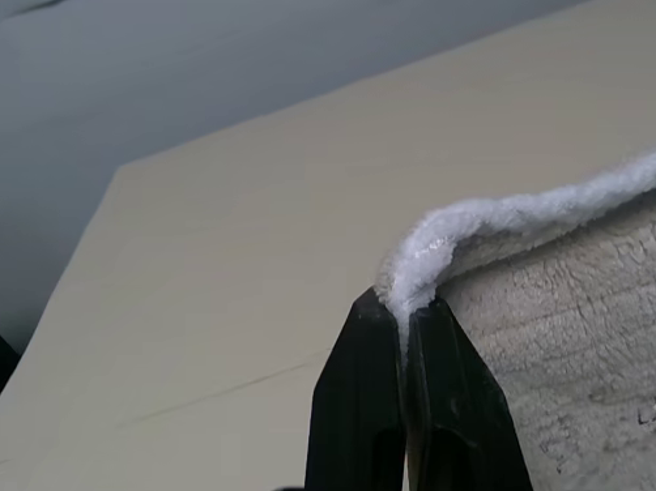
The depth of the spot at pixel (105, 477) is 360 mm.
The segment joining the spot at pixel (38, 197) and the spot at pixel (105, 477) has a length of 1136 mm.
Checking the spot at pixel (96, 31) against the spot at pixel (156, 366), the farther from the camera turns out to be the spot at pixel (96, 31).
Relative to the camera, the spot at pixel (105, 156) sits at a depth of 1246 mm.
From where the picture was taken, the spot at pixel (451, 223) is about 111 mm away.
